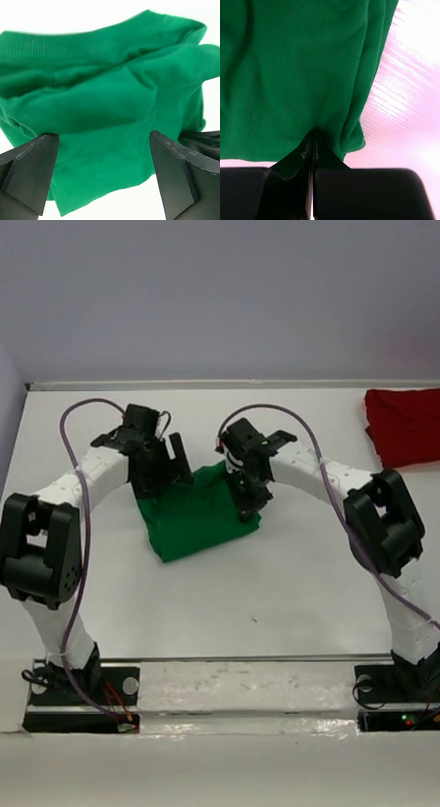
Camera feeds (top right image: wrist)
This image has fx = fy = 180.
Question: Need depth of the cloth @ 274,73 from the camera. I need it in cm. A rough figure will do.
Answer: 13 cm

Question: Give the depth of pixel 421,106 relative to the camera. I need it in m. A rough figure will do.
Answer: 0.14 m

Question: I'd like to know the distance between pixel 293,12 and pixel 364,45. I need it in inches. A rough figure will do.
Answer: 2 in

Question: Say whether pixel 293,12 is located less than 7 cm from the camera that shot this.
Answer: no

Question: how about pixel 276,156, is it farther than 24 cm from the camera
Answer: no

